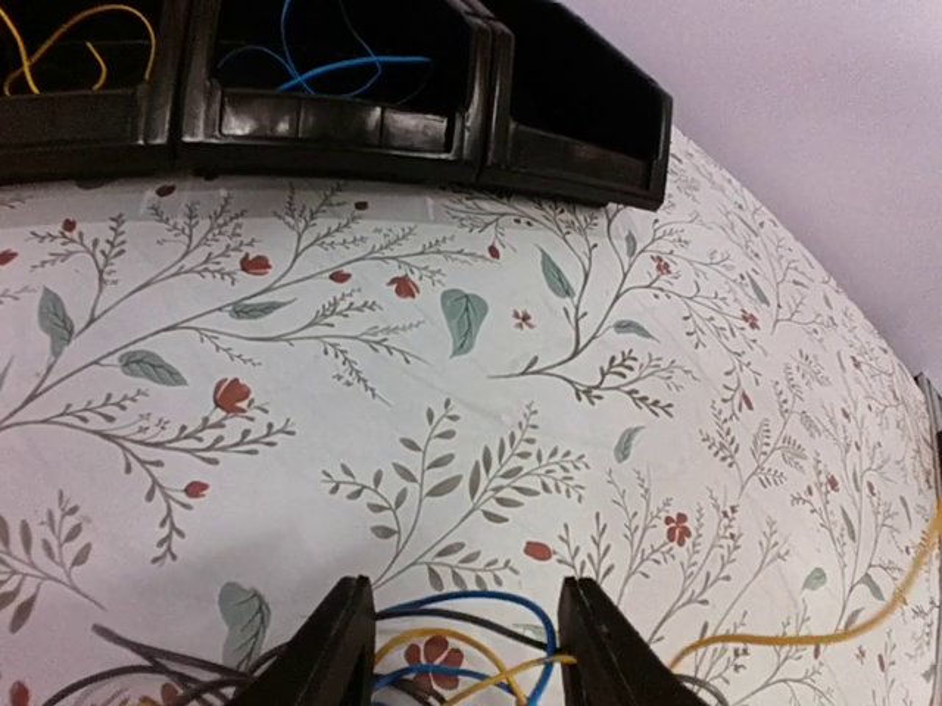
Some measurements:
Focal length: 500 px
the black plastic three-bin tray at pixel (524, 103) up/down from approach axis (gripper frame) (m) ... 0.10 up
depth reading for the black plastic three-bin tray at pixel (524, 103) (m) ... 0.32
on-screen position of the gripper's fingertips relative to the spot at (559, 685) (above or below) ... above
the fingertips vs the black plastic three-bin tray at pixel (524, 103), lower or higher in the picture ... lower
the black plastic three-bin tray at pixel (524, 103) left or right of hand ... right
